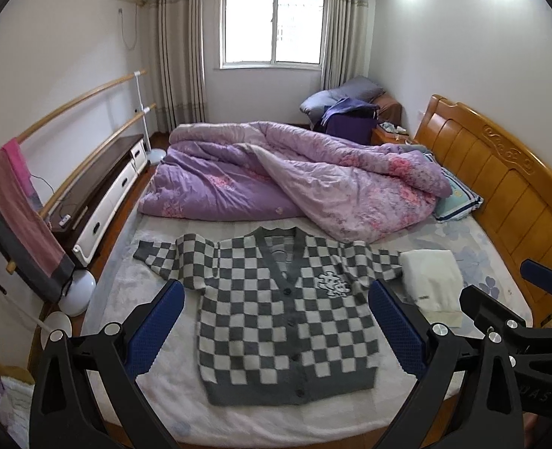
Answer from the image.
Q1. What depth does the camera see the low cabinet near (101, 192) at?
A1. 144 cm.

Q2. Length of the straight line joining pixel (209, 104) and the rumpled purple quilt near (296, 185)?
A2. 253 cm.

Q3. Tell which is farther away: the rumpled purple quilt near (296, 185) or the folded white garment near (432, 278).
A3. The rumpled purple quilt.

Q4. What's the camera depth reading for pixel (209, 104)?
A4. 279 cm.

Q5. Is pixel (317, 101) less than 130 cm away from where the picture was taken?
A5. Nope.

Q6. Can you tell how far pixel (380, 103) is from the camera?
A6. 209 cm.

Q7. Between pixel (347, 385) and pixel (124, 247), which is at greater depth?
A7. Pixel (124, 247).

Q8. Report the depth value at pixel (233, 259).
A8. 87 cm.

